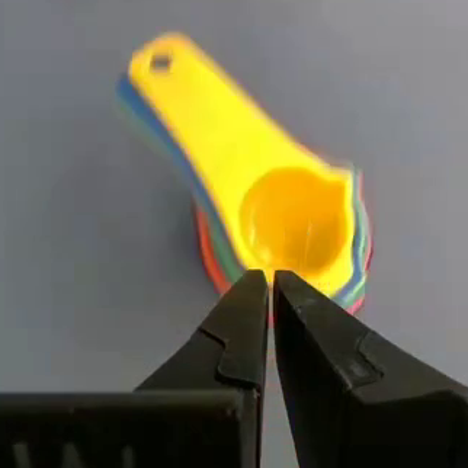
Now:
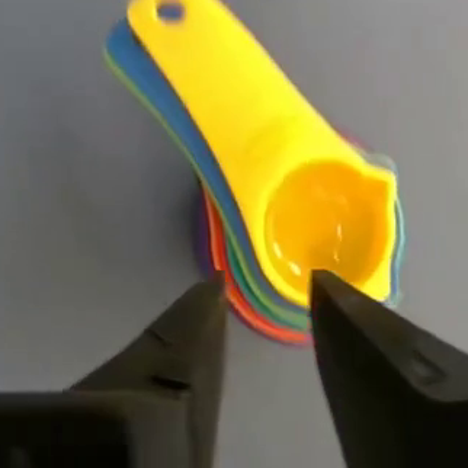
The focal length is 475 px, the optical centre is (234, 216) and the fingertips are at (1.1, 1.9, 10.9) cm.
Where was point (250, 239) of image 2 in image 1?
[227, 232]
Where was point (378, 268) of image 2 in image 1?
[341, 253]
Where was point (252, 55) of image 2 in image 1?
[225, 91]
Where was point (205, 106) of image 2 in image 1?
[190, 132]
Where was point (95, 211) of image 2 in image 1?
[117, 234]
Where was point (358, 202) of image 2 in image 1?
[320, 201]
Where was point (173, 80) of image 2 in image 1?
[163, 113]
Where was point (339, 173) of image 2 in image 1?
[302, 178]
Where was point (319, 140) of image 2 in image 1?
[283, 152]
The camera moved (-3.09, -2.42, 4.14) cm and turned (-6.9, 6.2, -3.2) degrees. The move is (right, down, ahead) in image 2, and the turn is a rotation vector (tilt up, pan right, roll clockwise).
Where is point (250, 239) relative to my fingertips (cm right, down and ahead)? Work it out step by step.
Match in image 1: (227, 232)
Lens distortion: small
With the camera's turn undone = (227, 232) rotated by (6.9, -6.2, 3.2) degrees = (176, 173)
Disparity in x = 176 − 250 = -74 px
Pixels from centre = 176 − 234 = -58 px
Depth = (focal length × move right − pixels from centre × move ahead) ÷ disparity = (475 × (-3.09) − (-58) × 4.14) ÷ (-74) = (-1467.75 − (-240.12)) ÷ (-74) = -1227.63 ÷ (-74) = 16.6 cm
Right of the camera = (x − centre x) × depth ÷ focal length = (250 − 234) × 16.6 ÷ 475 = 0.6 cm
Down from the camera = (y − centre y) × depth ÷ focal length = (239 − 216) × 16.6 ÷ 475 = 0.8 cm
Offset = (right, down, depth) − fingertips = (0.6, 0.8, 16.6) − (1.1, 1.9, 10.9) = (-0.5, -1.1, 5.7) cm
Between the fingers? no
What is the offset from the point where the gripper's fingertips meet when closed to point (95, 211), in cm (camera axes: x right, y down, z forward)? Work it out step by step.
Match in image 1: (117, 234)
Lens distortion: small
With the camera's turn undone = (117, 234) rotated by (6.9, -6.2, 3.2) degrees = (61, 168)
Disparity in y = 168 − 211 = -43 px
Pixels from centre = 168 − 216 = -48 px
Depth = (focal length × move down − pixels from centre × move ahead) ÷ disparity = (475 × (-2.42) − (-48) × 4.14) ÷ (-43) = (-1149.5 − (-198.72)) ÷ (-43) = -950.78 ÷ (-43) = 22.1 cm
Right of the camera = (x − centre x) × depth ÷ focal length = (95 − 234) × 22.1 ÷ 475 = -6.5 cm
Down from the camera = (y − centre y) × depth ÷ focal length = (211 − 216) × 22.1 ÷ 475 = -0.2 cm
Offset = (right, down, depth) − fingertips = (-6.5, -0.2, 22.1) − (1.1, 1.9, 10.9) = (-7.6, -2.1, 11.2) cm
Between the fingers? no
